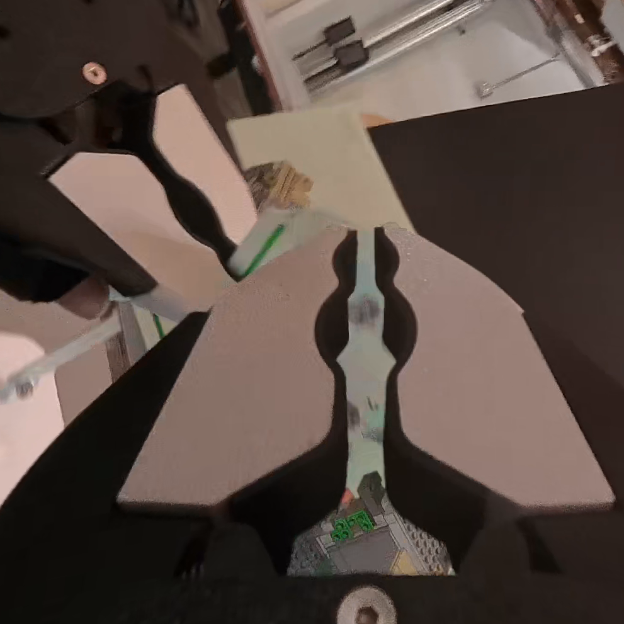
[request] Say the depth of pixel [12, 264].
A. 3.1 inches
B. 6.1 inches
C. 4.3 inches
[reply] B
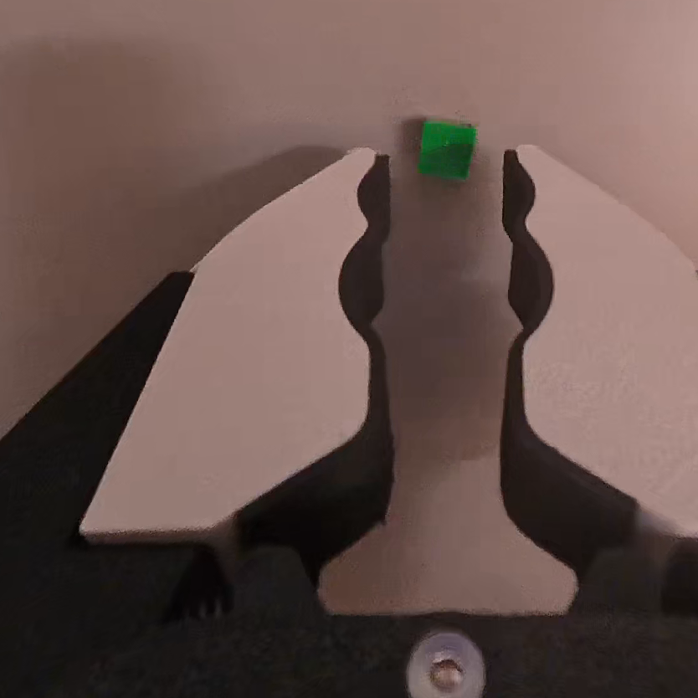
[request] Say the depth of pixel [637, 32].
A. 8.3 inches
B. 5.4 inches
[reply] B
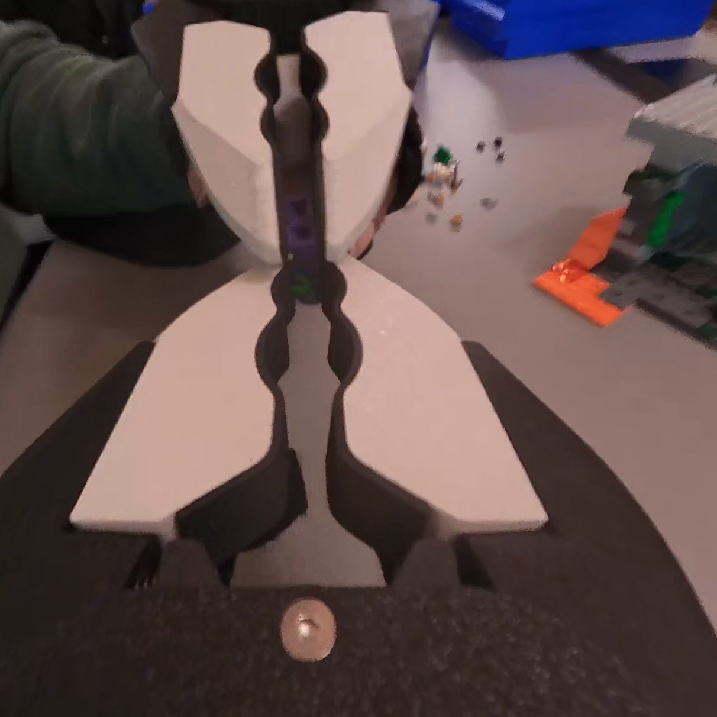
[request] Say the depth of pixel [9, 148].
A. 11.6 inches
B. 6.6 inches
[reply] A
